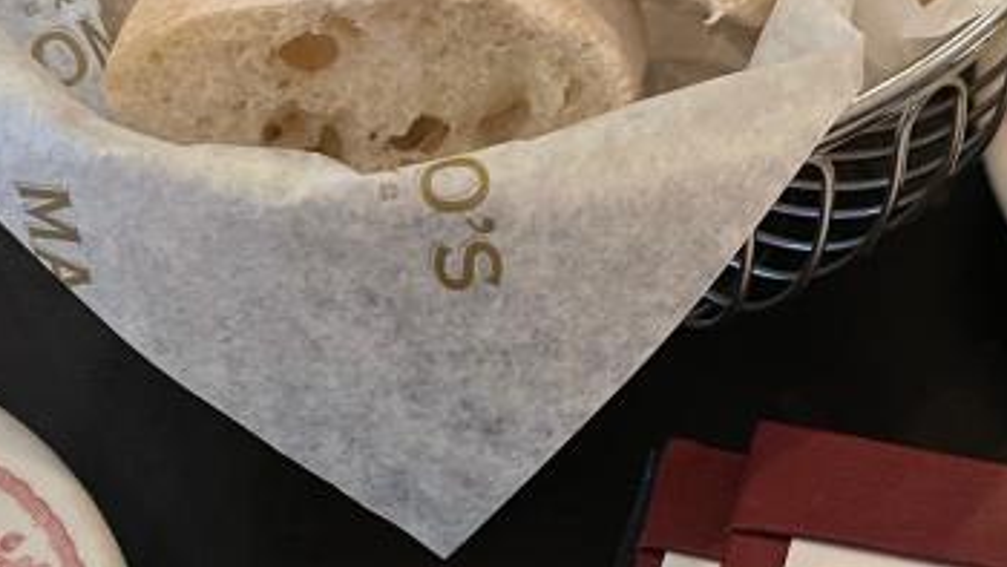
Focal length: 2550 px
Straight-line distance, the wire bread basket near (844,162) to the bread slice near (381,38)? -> 7.9 centimeters.
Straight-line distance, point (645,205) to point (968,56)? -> 6.5 centimeters.
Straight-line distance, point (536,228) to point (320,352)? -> 4.0 centimeters.
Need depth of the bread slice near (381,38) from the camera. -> 42.2 centimeters.
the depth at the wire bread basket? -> 42.0 centimeters.
